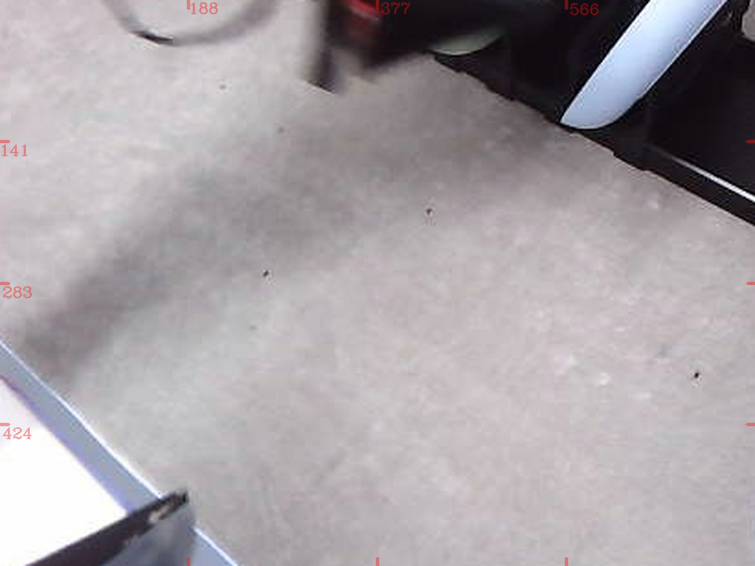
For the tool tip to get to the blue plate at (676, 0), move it 3 inches right, 3 inches up and 12 inches forward.
